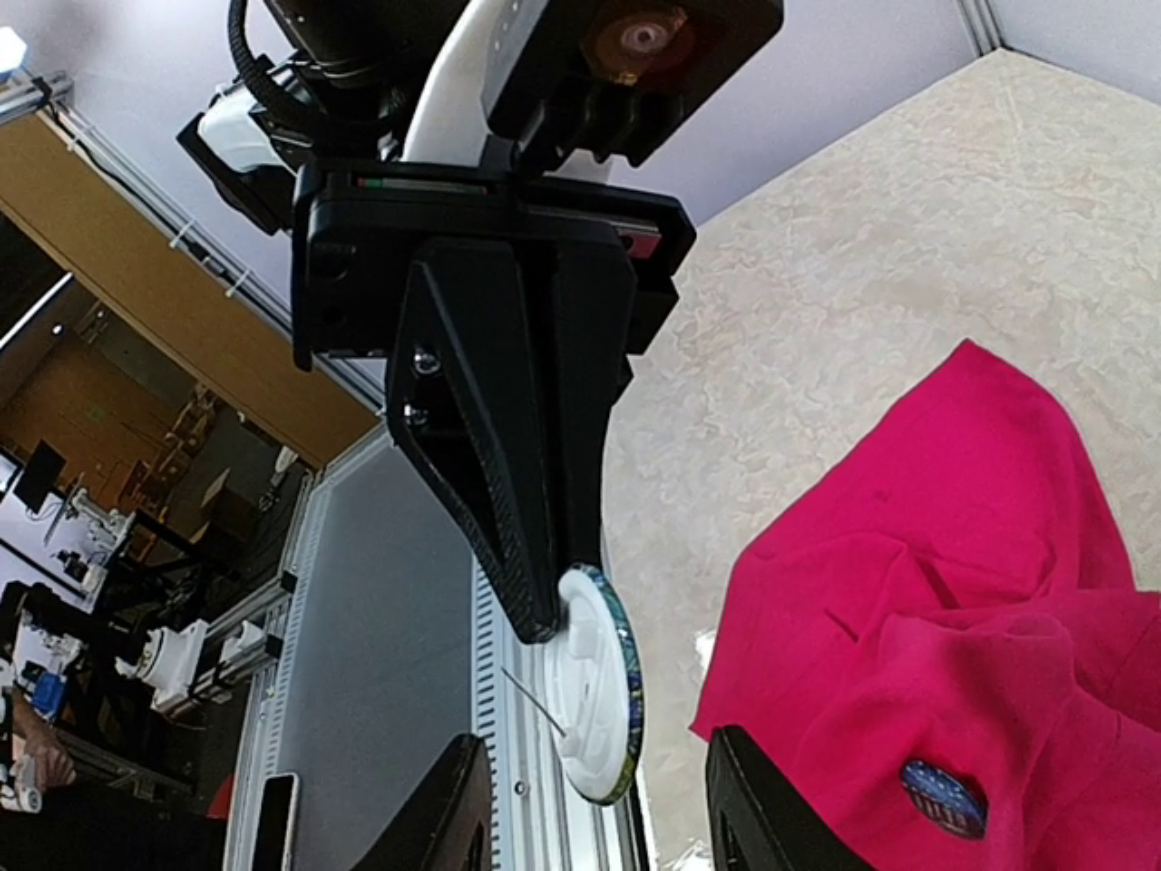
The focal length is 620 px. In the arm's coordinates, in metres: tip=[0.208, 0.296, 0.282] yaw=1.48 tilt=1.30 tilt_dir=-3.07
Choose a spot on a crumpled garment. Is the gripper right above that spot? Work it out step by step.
Crumpled garment: pixel (944, 581)
Where the gripper would land: (592, 755)
Gap right in the picture ≈ 0.086 m
Gap up in the picture ≈ 0.134 m
Picture right, in the arm's axes = (cos(yaw), sin(yaw)) = (cos(1.48), sin(1.48)) = (0.091, 0.996)
Picture up, in the arm's axes = (-sin(yaw), cos(yaw)) = (-0.996, 0.091)
Move = gap right * picture right + gap up * picture up = 0.086 * (0.091, 0.996) + 0.134 * (-0.996, 0.091) = (-0.126, 0.098) m
Target = tip + move = (0.208, 0.296) + (-0.126, 0.098) = (0.082, 0.394) m
Length of the move = sqrt((-0.126)^2 + 0.098^2) = 0.160 m
Lined up (within 0.02 m)? 0.160 >= 0.02, so no
